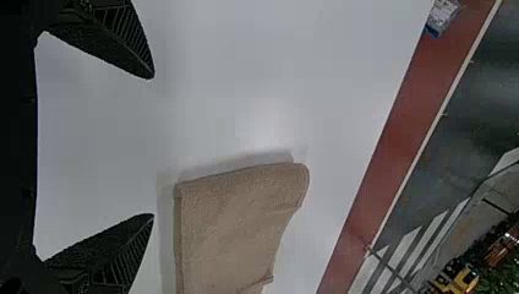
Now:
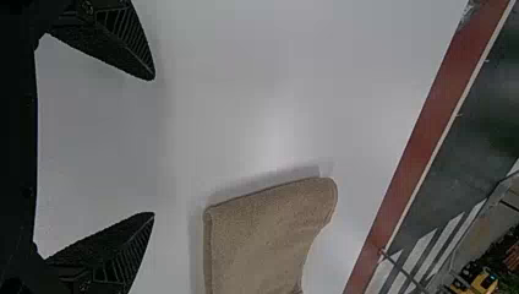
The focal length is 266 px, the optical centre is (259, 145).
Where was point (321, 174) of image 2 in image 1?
[294, 160]
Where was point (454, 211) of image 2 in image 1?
[439, 208]
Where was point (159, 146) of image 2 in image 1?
[125, 119]
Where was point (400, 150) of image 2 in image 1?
[375, 138]
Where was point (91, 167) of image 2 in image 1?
[54, 136]
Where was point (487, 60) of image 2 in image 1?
[472, 61]
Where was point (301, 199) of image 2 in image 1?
[273, 180]
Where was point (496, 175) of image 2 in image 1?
[479, 175]
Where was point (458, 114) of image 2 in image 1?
[443, 113]
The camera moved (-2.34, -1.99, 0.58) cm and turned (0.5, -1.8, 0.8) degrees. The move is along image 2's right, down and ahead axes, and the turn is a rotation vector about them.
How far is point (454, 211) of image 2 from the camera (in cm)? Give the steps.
In image 1: (439, 208)
Lens distortion: small
With the camera's turn undone = (439, 208) rotated by (-0.5, 1.8, -0.8) degrees = (453, 209)
Shift in y = 209 − 211 = -2 px, too small to triangulate
Depth ≈ 408.4 cm
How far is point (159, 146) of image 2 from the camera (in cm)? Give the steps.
In image 1: (125, 119)
Lens distortion: small
With the camera's turn undone = (125, 119) rotated by (-0.5, 1.8, -0.8) degrees = (135, 124)
Shift in x = 135 − 159 = -24 px
Pixels from centre = 135 − 259 = -124 px
Depth = (focal length × move right − pixels from centre × move ahead) ÷ shift = (266 × (-2.34) − (-124) × 0.58) ÷ (-24) = (-622.44 − (-71.92)) ÷ (-24) = -550.52 ÷ (-24) = 22.9 cm
